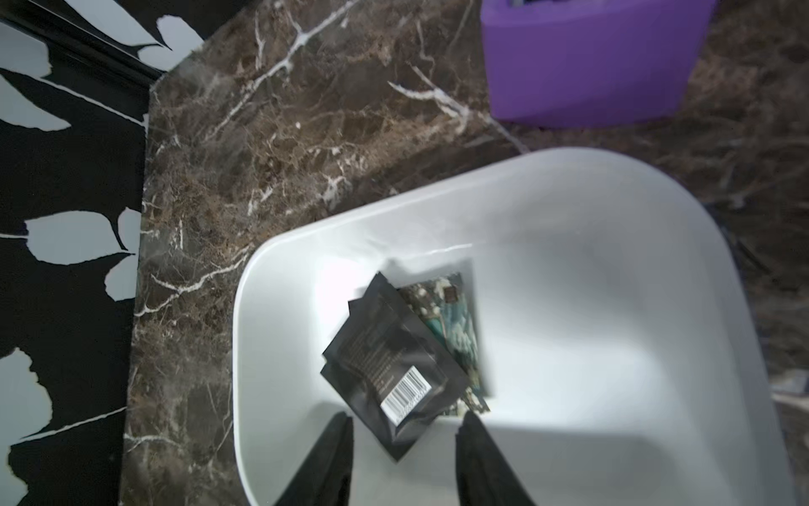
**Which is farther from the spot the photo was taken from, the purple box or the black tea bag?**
The black tea bag

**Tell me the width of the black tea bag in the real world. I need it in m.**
Around 0.08 metres

